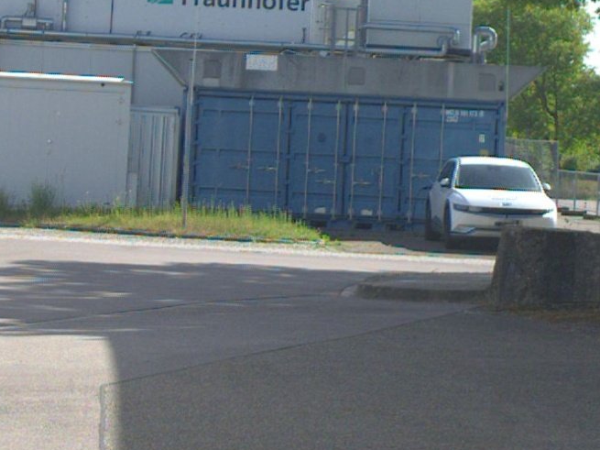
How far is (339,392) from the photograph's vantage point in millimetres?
19430

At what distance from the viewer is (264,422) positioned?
17.3 meters

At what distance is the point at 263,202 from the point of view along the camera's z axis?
5985 cm

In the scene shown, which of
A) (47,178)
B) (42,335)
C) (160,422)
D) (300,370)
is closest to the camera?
(160,422)

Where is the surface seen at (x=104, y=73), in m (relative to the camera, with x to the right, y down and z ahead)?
(-3.66, -2.83, 58.95)

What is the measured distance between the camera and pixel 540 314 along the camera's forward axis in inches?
1163

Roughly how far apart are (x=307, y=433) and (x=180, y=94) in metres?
49.0

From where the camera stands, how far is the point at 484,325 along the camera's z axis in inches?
1083

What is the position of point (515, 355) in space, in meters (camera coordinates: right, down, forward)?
(1.61, 0.97, 23.69)

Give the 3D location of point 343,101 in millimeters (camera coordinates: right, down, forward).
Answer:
(828, -2335, 59896)

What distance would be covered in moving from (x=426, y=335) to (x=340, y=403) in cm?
733

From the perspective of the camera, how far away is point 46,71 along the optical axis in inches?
2578

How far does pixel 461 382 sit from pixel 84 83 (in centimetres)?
3878

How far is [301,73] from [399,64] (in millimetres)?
1874

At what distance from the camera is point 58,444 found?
1588 cm

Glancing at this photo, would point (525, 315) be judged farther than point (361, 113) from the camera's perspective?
No

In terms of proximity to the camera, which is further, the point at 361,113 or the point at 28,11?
the point at 28,11

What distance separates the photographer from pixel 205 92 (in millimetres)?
65596

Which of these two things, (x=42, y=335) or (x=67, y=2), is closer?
(x=42, y=335)

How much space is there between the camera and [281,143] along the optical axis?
59858 mm

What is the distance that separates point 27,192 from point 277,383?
38029mm

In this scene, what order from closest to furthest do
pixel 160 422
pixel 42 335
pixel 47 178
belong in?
pixel 160 422 → pixel 42 335 → pixel 47 178

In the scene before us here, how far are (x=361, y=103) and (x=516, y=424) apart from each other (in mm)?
42222
